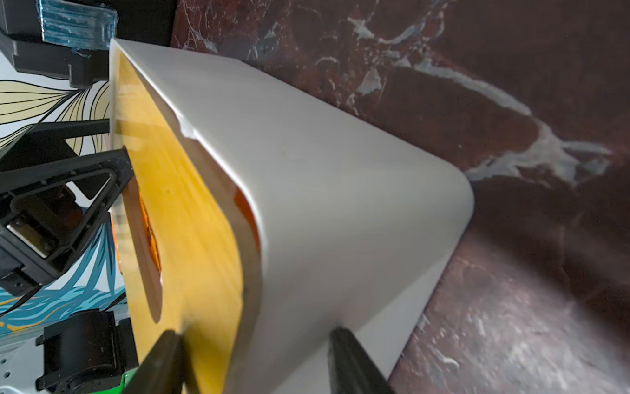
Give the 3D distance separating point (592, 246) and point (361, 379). 7.8 centimetres
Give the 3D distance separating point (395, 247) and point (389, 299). 2.4 centimetres
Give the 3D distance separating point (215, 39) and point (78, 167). 16.7 centimetres
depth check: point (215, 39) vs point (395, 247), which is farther point (215, 39)
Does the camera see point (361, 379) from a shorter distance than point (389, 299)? yes
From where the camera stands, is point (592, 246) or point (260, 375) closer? point (260, 375)
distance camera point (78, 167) 16.1 centimetres
